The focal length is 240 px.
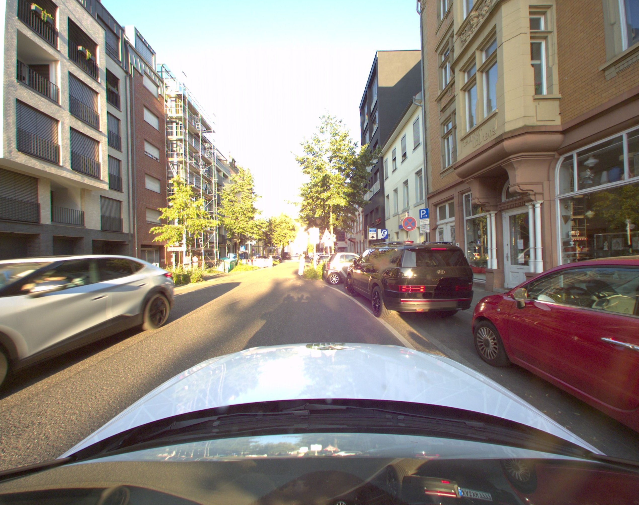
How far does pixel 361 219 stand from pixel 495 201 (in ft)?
81.1

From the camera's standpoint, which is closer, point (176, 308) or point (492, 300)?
point (492, 300)

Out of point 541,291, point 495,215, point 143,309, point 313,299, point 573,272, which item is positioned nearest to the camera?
point 573,272

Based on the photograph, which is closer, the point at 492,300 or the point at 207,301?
the point at 492,300

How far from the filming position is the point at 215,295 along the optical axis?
9.14 meters

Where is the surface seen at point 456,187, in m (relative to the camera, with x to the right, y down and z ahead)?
(6.16, -2.87, 10.81)

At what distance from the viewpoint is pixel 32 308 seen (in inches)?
119

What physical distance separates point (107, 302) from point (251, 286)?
7603 mm

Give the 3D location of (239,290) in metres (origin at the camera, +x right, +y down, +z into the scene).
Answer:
(-3.31, 1.56, 10.09)

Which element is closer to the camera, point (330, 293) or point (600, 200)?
point (330, 293)

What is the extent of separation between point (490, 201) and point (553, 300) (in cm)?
714

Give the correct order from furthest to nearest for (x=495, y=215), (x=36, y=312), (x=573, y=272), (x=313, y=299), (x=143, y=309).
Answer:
(x=495, y=215) > (x=313, y=299) > (x=143, y=309) > (x=36, y=312) > (x=573, y=272)

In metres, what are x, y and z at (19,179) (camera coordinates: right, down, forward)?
(-14.02, -3.37, 11.55)

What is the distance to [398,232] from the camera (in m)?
19.2

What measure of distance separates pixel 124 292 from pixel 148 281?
0.62 metres

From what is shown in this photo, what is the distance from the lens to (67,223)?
13752mm

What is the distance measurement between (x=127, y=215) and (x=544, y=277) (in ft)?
74.5

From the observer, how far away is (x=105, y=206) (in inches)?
641

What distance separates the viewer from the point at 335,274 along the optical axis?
11.9 metres

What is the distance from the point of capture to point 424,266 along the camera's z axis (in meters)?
4.81

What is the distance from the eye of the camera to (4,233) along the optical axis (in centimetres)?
1137

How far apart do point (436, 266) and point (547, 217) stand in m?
4.48

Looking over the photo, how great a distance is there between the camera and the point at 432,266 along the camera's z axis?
4820 mm
